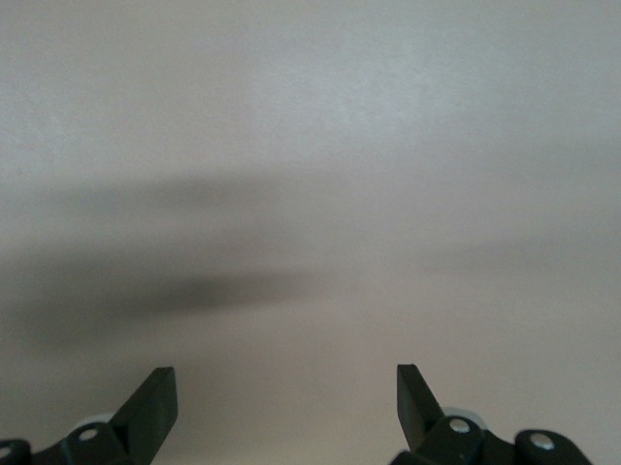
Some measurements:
Need depth of pixel (167, 418) from the camera. (Unit: cm) 14.1 centimetres.
Would you say pixel (327, 210) sits under 50 centimetres away from the camera? Answer yes or no. Yes.
Next: pixel (413, 436) or pixel (287, 252), which is closer to the camera? Pixel (413, 436).
Okay, pixel (498, 404) versus pixel (518, 129): which one's closer to the camera? Pixel (518, 129).
Depth of pixel (486, 237) from the viewer? (Unit: cm) 35.3 centimetres.
